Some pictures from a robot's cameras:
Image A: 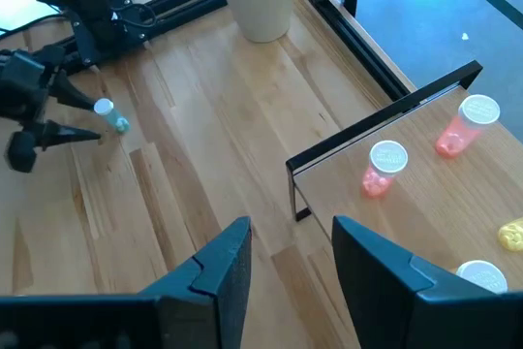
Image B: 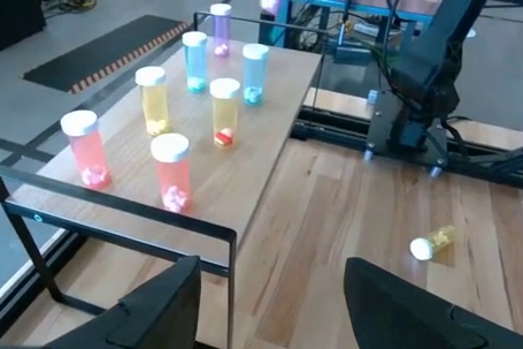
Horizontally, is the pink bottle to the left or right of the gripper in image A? right
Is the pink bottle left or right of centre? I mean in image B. left
